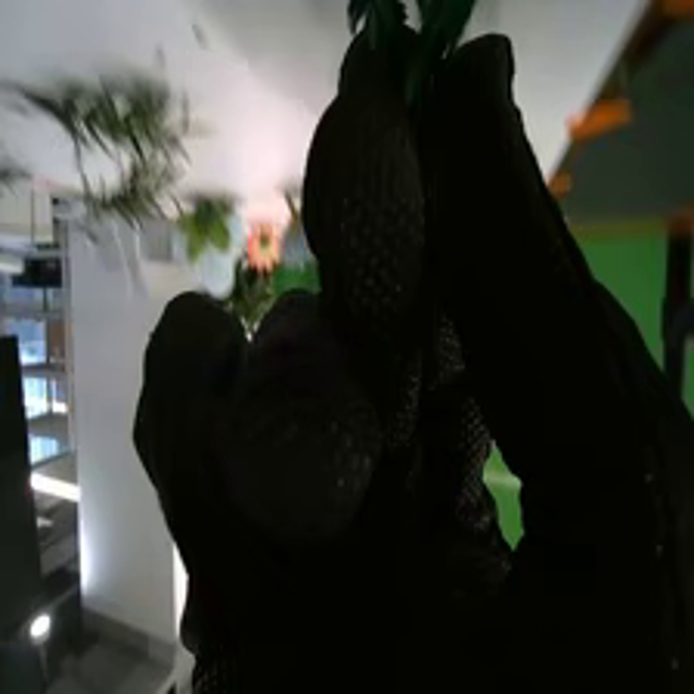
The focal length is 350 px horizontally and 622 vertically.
How far away does the surface at (150, 636) sit from the point where this was shot in m? A rough figure will do. Format: JSON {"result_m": 2.9}
Please tell me the depth of the surface at (82, 661) as seen from the camera. In m, please. A rough figure will do. Format: JSON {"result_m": 2.9}
Looking at this photo, what's the depth of the surface at (26, 311) in m? A rough figure will do. Format: JSON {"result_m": 3.6}
From the camera, how far is the surface at (109, 456) in m? A rough figure will do. Format: JSON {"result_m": 2.9}
